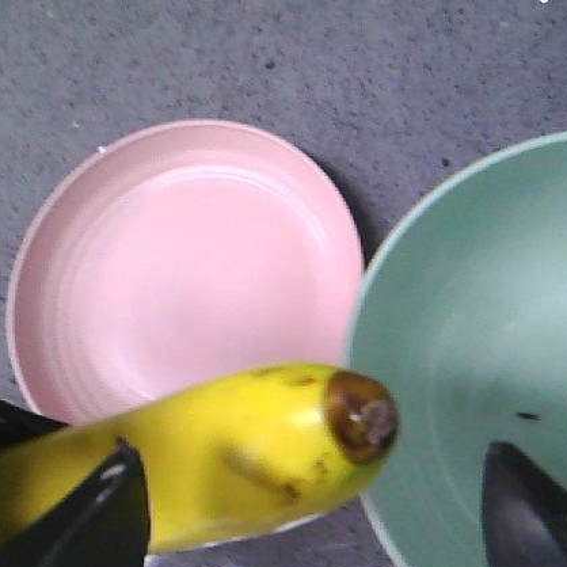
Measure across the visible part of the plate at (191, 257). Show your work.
Physical span: about 19.1 cm
Edge pixels: (8, 299), (352, 219)
Span in the image = sqrt((352 - 8)^2 + (299 - 219)^2) = 353 px
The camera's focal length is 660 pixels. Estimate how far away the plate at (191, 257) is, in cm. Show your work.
Depth = focal length * physical span / span in the image = 660 * 19.1 / 353 = 35.7 cm
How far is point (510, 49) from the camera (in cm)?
38.0
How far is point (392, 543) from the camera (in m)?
0.216
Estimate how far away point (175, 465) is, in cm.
15.1
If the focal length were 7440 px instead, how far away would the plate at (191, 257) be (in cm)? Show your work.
Depth = focal length * physical span / span in the image = 7440 * 19.1 / 353 = 402.6 cm
